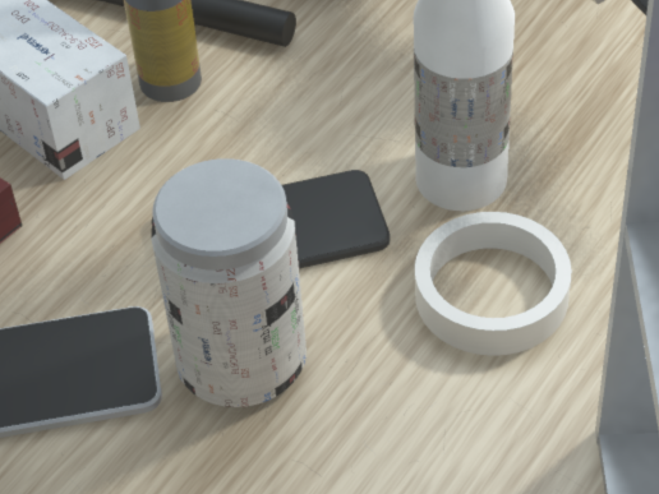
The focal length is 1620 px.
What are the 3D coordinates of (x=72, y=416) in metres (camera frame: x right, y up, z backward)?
(-0.147, -0.097, -0.936)

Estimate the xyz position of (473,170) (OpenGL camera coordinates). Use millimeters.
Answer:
(90, 48, -1010)

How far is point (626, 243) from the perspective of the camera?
0.776 meters

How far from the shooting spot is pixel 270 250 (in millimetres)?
858

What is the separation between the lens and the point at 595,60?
3.694 feet

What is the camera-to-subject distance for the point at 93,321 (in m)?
0.981

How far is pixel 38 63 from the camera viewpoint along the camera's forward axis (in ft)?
3.441

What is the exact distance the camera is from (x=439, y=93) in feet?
3.169

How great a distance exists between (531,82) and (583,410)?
0.279 m

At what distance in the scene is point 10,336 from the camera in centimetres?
97.7

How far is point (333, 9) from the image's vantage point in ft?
3.855

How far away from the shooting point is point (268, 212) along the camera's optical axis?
0.859 meters

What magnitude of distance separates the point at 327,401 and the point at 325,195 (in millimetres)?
157

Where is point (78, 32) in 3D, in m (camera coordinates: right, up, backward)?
(-0.164, 0.140, -1.067)
